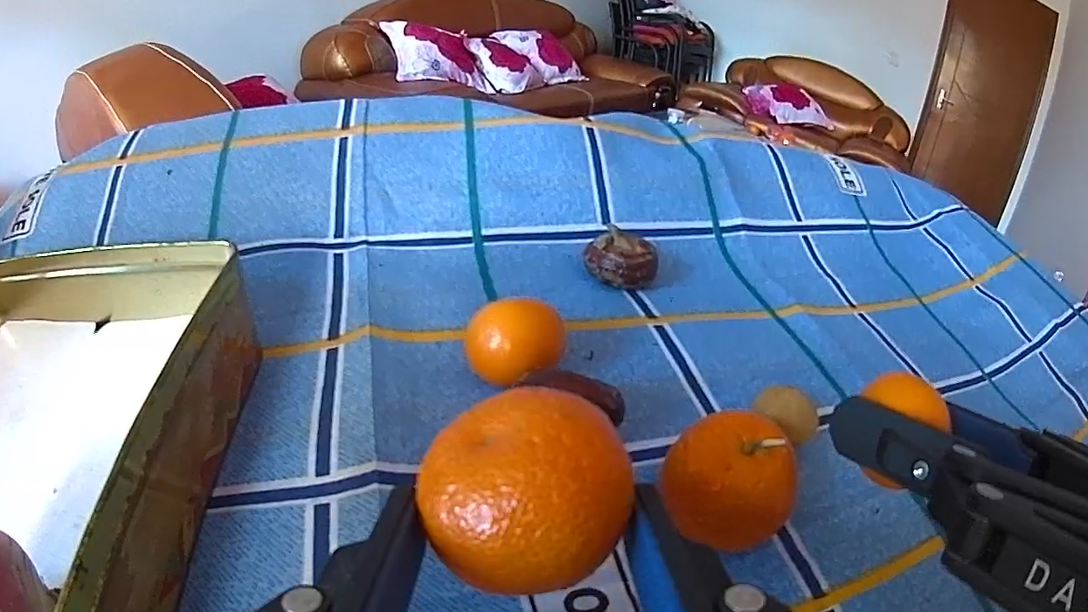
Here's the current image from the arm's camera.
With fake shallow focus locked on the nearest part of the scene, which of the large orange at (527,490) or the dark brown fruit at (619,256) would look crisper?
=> the large orange
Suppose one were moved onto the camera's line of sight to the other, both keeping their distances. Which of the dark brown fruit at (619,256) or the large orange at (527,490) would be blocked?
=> the dark brown fruit
